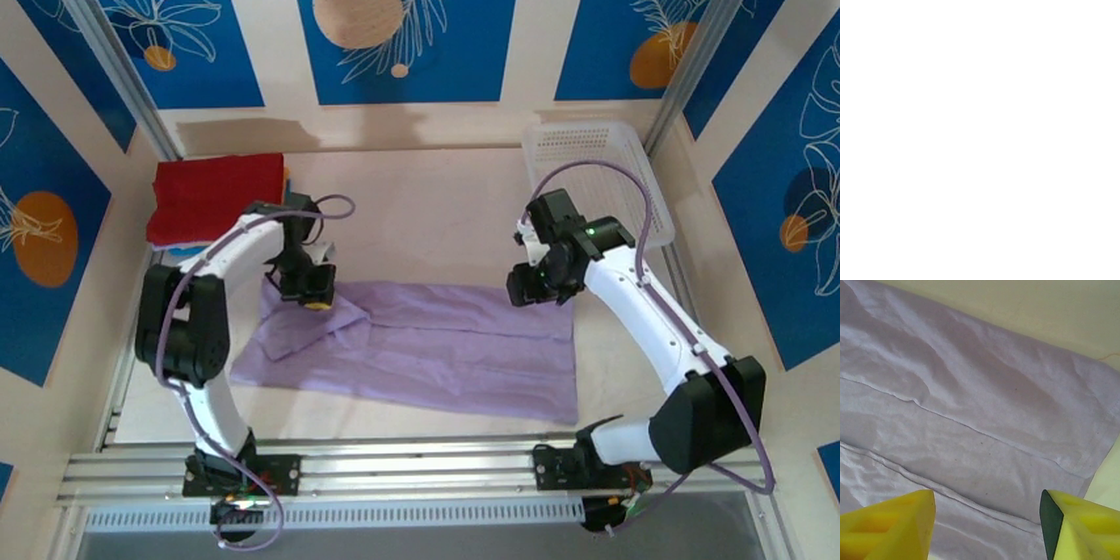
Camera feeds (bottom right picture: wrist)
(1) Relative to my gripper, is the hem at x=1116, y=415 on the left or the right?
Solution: right
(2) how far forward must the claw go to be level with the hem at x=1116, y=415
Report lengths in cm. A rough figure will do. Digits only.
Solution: 14
